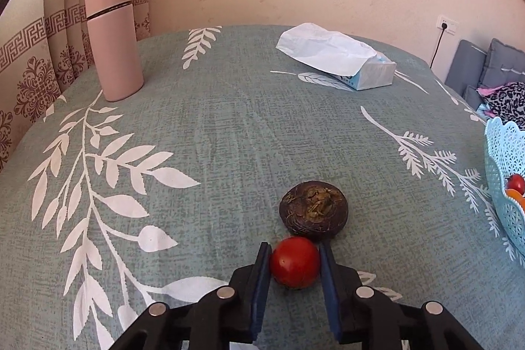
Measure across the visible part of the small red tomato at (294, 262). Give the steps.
Actual size ≈ 2.7 cm
Edges: (294, 236), (294, 288)
Size in the image = 288 - 236 = 52 px
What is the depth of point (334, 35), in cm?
25.1
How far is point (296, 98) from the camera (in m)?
0.24
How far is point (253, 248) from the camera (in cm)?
13.1
